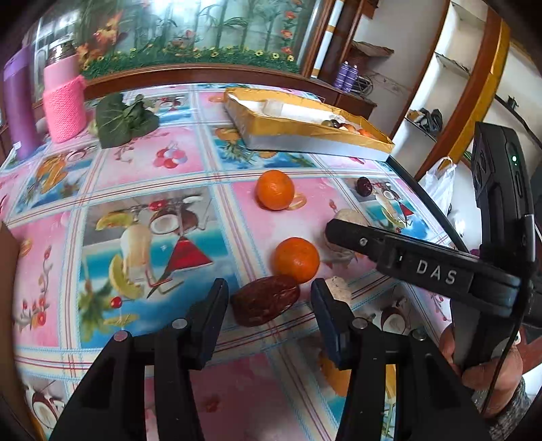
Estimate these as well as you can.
<question>To grasp the wrinkled dark-red date located at [264, 299], what opening width is needed?</question>
<answer>2.5 cm</answer>
<question>Tell which is farther away: the wrinkled dark-red date located at [264, 299] or the purple flask located at [345, 68].</question>
<answer>the purple flask</answer>
